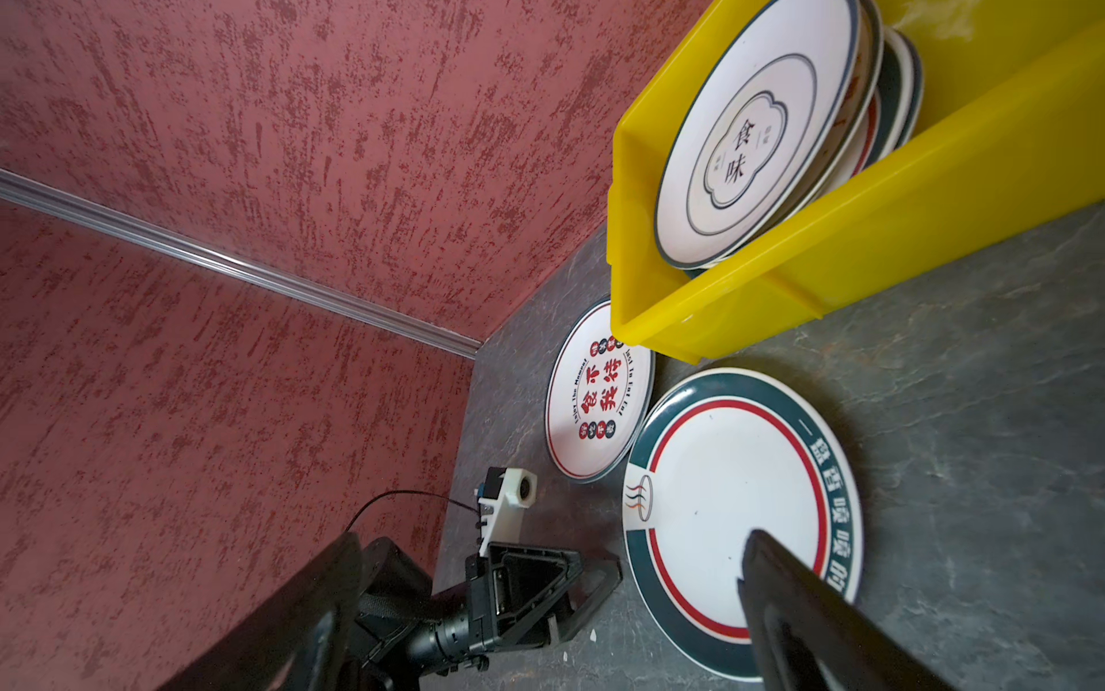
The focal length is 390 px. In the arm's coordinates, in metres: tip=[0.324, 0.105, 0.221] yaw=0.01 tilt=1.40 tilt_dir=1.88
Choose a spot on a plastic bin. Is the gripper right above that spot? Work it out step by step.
Plastic bin: at (999, 164)
Where the gripper would land: (940, 628)
Error right in the image ≈ 0.123 m
Error up in the image ≈ 0.117 m
Image right, in the arm's axes = (cos(yaw), sin(yaw)) = (cos(0.01), sin(0.01)) = (1.000, 0.010)
Image up, in the arm's axes = (-sin(yaw), cos(yaw)) = (-0.010, 1.000)
Move = error right * image right + error up * image up = 0.123 * (1.000, 0.010) + 0.117 * (-0.010, 1.000) = (0.122, 0.118) m
New position = tip + move = (0.324, 0.105) + (0.122, 0.118) = (0.446, 0.223) m
Length of the move = sqrt(0.122^2 + 0.118^2) = 0.170 m
Lined up (within 0.02 m)? 0.170 >= 0.02, so no
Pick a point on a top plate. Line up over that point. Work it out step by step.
Top plate: at (754, 131)
Where the gripper would land: (940, 628)
Error right in the image ≈ 0.077 m (measured parallel to the ground, though from here the point appears left of the landing spot)
Error up in the image ≈ 0.253 m
Image right, in the arm's axes = (cos(yaw), sin(yaw)) = (cos(0.01), sin(0.01)) = (1.000, 0.010)
Image up, in the arm's axes = (-sin(yaw), cos(yaw)) = (-0.010, 1.000)
Move = error right * image right + error up * image up = 0.077 * (1.000, 0.010) + 0.253 * (-0.010, 1.000) = (0.074, 0.254) m
New position = tip + move = (0.324, 0.105) + (0.074, 0.254) = (0.398, 0.359) m
Length of the move = sqrt(0.074^2 + 0.254^2) = 0.265 m
Lined up before the move (within 0.02 m)? 0.265 >= 0.02, so no
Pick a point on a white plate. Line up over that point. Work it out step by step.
White plate: at (738, 462)
Where the gripper would land: (940, 628)
Error right in the image ≈ -0.061 m
Error up in the image ≈ 0.100 m
Image right, in the arm's axes = (cos(yaw), sin(yaw)) = (cos(0.01), sin(0.01)) = (1.000, 0.010)
Image up, in the arm's axes = (-sin(yaw), cos(yaw)) = (-0.010, 1.000)
Move = error right * image right + error up * image up = -0.061 * (1.000, 0.010) + 0.100 * (-0.010, 1.000) = (-0.062, 0.099) m
New position = tip + move = (0.324, 0.105) + (-0.062, 0.099) = (0.262, 0.204) m
Length of the move = sqrt((-0.062)^2 + 0.099^2) = 0.117 m
Lined up before the move (within 0.02 m)? 0.117 >= 0.02, so no
